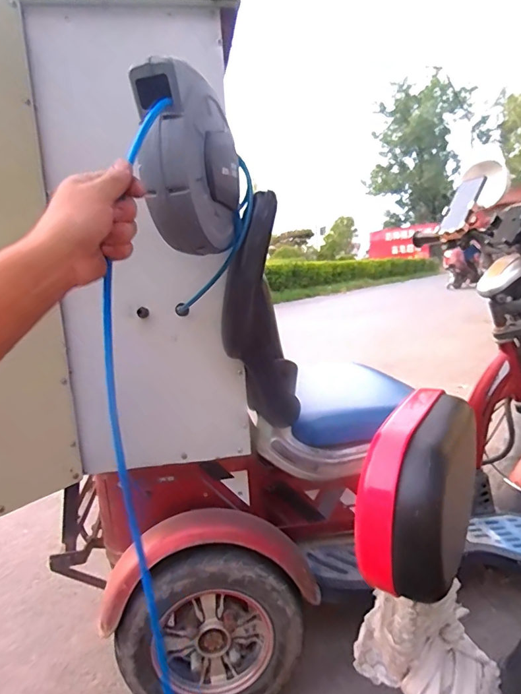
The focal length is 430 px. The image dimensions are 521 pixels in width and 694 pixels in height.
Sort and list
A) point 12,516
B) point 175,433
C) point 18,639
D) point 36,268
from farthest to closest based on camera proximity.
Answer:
point 12,516, point 18,639, point 175,433, point 36,268

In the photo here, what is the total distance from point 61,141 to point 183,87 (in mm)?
389

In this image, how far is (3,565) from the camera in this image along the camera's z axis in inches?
51.41

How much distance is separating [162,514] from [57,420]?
29.8cm

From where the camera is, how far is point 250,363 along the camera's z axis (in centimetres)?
75.2

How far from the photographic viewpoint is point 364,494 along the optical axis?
260 mm

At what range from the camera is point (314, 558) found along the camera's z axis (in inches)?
38.21

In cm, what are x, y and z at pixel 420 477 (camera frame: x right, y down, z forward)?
(8.9, 7.3, 24.7)

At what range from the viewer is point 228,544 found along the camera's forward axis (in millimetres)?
764

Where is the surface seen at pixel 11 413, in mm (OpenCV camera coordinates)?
(-371, 99, 624)

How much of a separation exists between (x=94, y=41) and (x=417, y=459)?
759 millimetres

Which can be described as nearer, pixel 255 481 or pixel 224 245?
pixel 224 245

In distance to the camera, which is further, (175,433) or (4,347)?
(175,433)

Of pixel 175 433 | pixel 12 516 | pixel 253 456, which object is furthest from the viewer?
pixel 12 516

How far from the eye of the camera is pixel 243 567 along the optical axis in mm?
761

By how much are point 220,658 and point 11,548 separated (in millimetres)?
946

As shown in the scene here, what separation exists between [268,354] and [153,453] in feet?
0.869

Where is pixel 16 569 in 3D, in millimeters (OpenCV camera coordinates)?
(-740, 674, 1277)

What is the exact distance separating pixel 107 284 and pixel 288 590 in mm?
654

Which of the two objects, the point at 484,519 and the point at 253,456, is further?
the point at 484,519

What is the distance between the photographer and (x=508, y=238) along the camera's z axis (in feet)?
3.238

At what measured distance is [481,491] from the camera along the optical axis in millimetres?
1125

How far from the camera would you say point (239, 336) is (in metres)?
0.690
